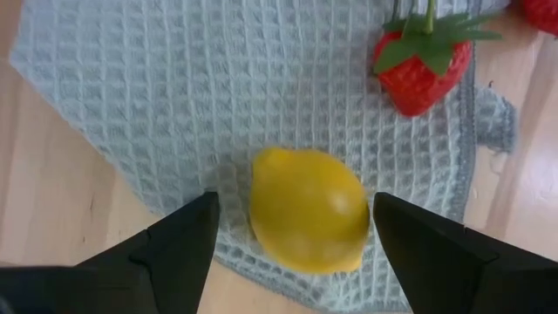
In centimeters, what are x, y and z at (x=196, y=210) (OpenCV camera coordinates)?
(-2.4, 1.6, 8.4)

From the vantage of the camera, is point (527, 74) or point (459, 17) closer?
point (459, 17)

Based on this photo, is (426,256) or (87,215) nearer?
(426,256)

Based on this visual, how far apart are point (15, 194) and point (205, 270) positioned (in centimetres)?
10.1

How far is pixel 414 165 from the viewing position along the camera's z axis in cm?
12.0

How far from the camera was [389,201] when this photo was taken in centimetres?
9.9

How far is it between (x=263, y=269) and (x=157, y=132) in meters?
0.07

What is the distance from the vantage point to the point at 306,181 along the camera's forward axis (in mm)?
95

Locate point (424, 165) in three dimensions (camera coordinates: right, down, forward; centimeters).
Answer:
(6.2, 0.4, 11.9)

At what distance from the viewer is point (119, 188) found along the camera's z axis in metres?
0.13

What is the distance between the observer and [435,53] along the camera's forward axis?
0.288 feet

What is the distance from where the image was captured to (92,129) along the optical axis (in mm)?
96

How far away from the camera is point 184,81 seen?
0.329 ft

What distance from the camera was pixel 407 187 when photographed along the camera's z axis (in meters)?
0.12

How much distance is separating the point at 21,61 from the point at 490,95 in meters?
0.18

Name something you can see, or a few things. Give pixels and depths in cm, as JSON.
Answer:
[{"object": "strawberry", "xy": [425, 53], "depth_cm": 8.9}, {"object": "yellow lemon", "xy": [307, 209], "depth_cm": 9.4}]

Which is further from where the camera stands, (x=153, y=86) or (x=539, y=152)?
(x=539, y=152)

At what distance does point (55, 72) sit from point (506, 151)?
17.4 centimetres
